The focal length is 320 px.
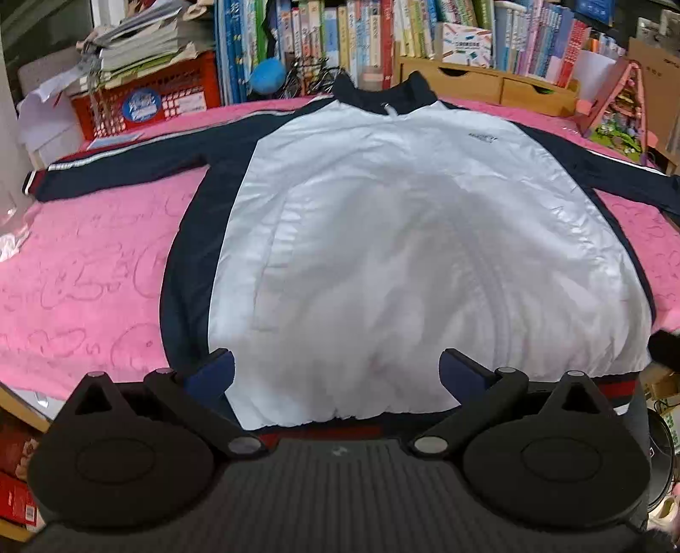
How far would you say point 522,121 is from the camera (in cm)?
50.5

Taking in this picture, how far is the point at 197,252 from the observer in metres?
0.213

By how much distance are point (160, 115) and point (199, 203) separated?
46.0cm

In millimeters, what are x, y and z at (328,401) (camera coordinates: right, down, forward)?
(-6, 67, 160)

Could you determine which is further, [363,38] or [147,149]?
[363,38]

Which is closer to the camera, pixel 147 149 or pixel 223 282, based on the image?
pixel 223 282

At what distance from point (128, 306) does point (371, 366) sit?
18.0cm

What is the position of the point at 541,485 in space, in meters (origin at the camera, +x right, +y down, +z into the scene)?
(0.037, 0.039, 0.040)

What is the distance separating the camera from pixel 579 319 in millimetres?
169

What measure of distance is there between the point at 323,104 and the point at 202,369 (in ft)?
1.597

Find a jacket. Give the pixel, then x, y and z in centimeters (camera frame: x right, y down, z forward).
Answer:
[404,255], at (4.3, -1.4, 20.6)

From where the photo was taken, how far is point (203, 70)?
485 millimetres

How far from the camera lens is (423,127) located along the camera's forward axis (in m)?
0.398

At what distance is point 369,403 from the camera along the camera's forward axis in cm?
16.1

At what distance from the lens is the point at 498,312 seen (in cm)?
17.4

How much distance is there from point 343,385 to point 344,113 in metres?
0.419

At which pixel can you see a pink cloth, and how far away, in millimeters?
(85,277), 225 millimeters

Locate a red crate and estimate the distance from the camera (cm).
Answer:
(148, 101), 51.2 cm

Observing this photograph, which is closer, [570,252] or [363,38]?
[570,252]

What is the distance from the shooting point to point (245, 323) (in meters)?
0.174
